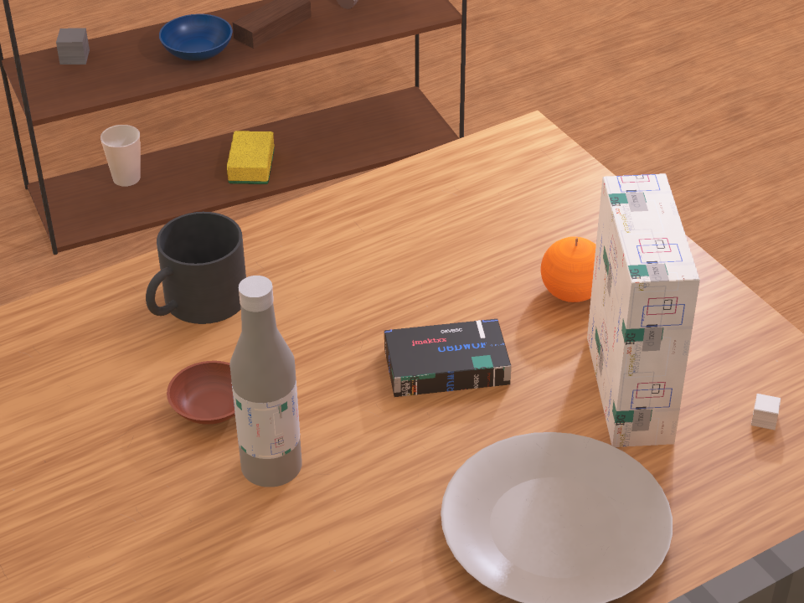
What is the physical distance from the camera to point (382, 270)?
1766 millimetres

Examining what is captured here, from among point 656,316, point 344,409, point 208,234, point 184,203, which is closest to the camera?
point 656,316

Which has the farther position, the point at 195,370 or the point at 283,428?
the point at 195,370

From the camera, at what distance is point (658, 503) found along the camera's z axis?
58.32 inches

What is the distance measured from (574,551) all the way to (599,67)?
6.144ft

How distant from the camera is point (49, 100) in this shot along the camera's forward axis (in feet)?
8.545

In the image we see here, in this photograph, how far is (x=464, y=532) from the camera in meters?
1.462

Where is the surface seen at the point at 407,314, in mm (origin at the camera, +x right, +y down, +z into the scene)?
(6, 14, 1711)

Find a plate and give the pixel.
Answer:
[556, 519]

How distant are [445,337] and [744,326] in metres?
0.328

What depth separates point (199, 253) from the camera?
174.9 cm

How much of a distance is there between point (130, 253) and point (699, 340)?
4.372 ft

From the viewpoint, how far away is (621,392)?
1.509 metres

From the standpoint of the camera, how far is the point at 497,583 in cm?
141.3

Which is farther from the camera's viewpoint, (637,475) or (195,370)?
(195,370)

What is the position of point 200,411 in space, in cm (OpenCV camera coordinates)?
(-20.4, 11.2, 159.6)

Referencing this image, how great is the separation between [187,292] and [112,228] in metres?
1.145

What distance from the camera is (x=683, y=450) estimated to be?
1.557m

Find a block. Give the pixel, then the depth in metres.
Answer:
(765, 411), 1.563 metres
